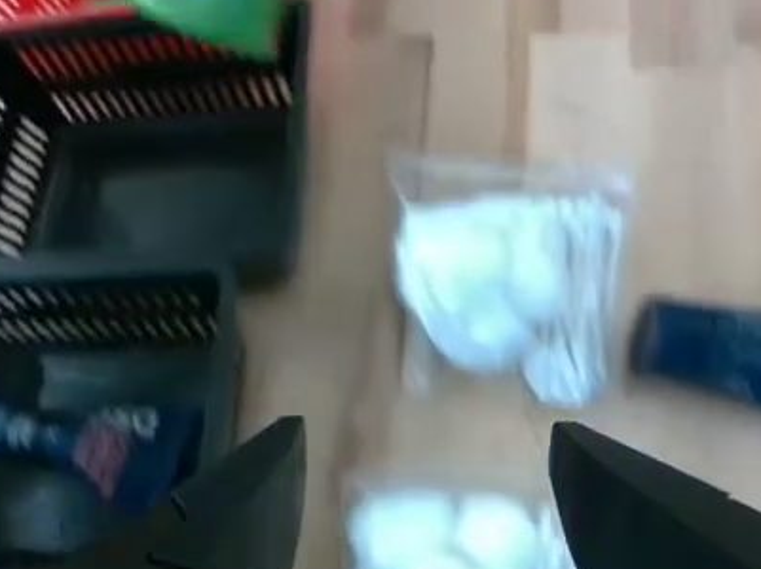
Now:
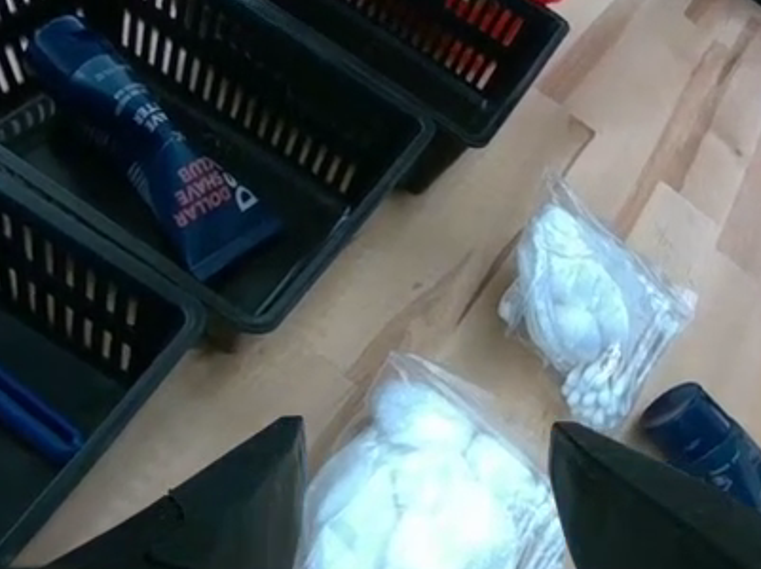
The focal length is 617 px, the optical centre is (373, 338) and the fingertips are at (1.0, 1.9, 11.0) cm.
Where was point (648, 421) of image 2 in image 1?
[635, 358]
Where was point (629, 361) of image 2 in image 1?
[577, 309]
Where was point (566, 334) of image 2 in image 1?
[490, 349]
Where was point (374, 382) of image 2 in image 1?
[342, 520]
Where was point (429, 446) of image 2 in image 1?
[417, 560]
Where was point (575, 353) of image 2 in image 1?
[511, 357]
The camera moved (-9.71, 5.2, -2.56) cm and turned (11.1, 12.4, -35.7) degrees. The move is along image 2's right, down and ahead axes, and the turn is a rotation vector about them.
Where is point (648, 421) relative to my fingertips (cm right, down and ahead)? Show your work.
Same point in image 1: (635, 358)
Lens distortion: small
Corrected for the turn = (635, 358) rotated by (-11.1, -12.4, 35.7) degrees = (410, 577)
Disparity in x = 410 - 648 = -238 px
Pixels from centre = 410 - 373 = 37 px
Depth = (focal length · move right - pixels from centre · move ahead) / disparity = (617 · (-9.71) - 37 · (-2.56)) / (-238) = (-5991.07 - (-94.72)) / (-238) = -5896.35 / (-238) = 24.8 cm
Right of the camera = (x - centre x) · depth / focal length = (648 - 373) · 24.8 / 617 = 11.1 cm
Down from the camera = (y - centre y) · depth / focal length = (421 - 338) · 24.8 / 617 = 3.3 cm
From the fingertips = (right, down, depth) - fingertips = (11.1, 3.3, 24.8) - (1.0, 1.9, 11.0) = (10.1, 1.4, 13.8) cm
If I closed now, would that point be between the fingertips? no
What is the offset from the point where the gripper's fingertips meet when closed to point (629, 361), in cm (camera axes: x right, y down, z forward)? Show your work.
Same point in image 1: (577, 309)
Lens distortion: small
Corrected for the turn = (577, 309) rotated by (-11.1, -12.4, 35.7) degrees = (391, 504)
Disparity in x = 391 - 629 = -238 px
Pixels from centre = 391 - 373 = 18 px
Depth = (focal length · move right - pixels from centre · move ahead) / disparity = (617 · (-9.71) - 18 · (-2.56)) / (-238) = (-5991.07 - (-46.08)) / (-238) = -5944.99 / (-238) = 25.0 cm
Right of the camera = (x - centre x) · depth / focal length = (629 - 373) · 25.0 / 617 = 10.4 cm
Down from the camera = (y - centre y) · depth / focal length = (361 - 338) · 25.0 / 617 = 0.9 cm
From the fingertips = (right, down, depth) - fingertips = (10.4, 0.9, 25.0) - (1.0, 1.9, 11.0) = (9.4, -1.0, 14.0) cm
If I closed now, would that point be between the fingertips? no
